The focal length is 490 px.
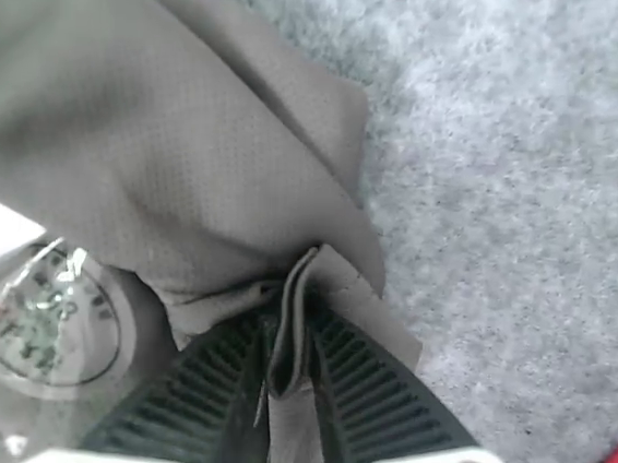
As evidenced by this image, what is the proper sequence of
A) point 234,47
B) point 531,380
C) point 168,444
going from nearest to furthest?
point 168,444 < point 234,47 < point 531,380

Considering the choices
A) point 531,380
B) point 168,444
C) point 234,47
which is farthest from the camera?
point 531,380

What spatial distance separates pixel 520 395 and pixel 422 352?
3.5 centimetres

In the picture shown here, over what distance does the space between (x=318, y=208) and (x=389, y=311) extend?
0.04 metres

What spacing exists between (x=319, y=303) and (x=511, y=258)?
0.05 meters

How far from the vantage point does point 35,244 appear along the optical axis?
0.12m

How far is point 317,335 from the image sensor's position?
0.12 meters

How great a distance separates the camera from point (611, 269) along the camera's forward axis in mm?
133

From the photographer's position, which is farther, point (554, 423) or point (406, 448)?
point (554, 423)

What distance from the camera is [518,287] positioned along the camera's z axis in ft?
0.44

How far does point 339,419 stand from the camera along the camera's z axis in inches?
3.49

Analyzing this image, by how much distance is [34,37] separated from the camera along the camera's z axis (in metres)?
0.10

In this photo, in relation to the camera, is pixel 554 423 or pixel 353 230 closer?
pixel 353 230

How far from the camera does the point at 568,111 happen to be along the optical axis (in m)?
0.12

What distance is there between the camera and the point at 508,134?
0.12 metres

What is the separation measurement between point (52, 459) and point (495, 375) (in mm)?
119

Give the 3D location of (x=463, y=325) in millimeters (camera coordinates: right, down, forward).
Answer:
(44, 27, 140)

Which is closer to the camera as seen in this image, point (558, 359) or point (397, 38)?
point (397, 38)

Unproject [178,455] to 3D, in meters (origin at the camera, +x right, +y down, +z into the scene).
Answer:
(-0.021, 0.036, 0.080)

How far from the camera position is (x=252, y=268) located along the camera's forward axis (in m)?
0.12

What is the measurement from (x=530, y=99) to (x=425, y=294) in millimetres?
57

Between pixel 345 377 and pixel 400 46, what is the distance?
0.245ft

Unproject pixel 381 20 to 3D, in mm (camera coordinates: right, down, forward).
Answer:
(16, -48, 111)
